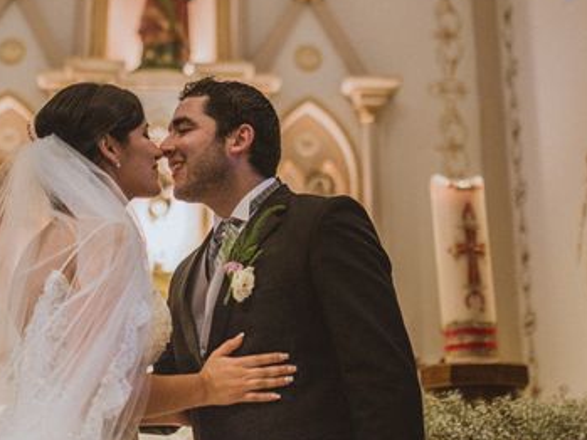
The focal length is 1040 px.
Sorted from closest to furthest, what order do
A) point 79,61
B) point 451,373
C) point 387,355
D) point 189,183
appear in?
point 387,355 → point 189,183 → point 451,373 → point 79,61

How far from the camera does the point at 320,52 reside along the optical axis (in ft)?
27.4

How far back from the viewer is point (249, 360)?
2248mm

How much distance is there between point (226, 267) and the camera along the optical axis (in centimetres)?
240

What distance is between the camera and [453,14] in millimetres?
8558

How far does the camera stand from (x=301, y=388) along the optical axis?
2.26m

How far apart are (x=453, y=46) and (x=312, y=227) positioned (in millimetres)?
6448

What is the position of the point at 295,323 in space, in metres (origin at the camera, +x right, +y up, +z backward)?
(0.00, -0.23, -2.30)

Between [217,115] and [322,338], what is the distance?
2.05ft

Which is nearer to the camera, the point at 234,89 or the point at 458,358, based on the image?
the point at 234,89

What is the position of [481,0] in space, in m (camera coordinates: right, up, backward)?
(1.54, 1.79, -8.51)

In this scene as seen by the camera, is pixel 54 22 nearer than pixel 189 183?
No

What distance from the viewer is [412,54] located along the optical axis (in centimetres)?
845

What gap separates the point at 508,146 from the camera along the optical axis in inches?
323

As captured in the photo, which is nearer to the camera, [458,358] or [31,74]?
[458,358]

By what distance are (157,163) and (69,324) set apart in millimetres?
656

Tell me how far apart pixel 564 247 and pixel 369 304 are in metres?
5.23

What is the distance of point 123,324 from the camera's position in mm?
2490

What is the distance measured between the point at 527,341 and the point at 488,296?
2.92 m

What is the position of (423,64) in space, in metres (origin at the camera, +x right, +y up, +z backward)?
(1.05, 1.26, -8.44)

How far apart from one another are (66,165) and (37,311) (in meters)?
0.41

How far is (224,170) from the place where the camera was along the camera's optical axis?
2540 millimetres

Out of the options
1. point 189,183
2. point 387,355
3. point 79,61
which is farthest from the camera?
point 79,61
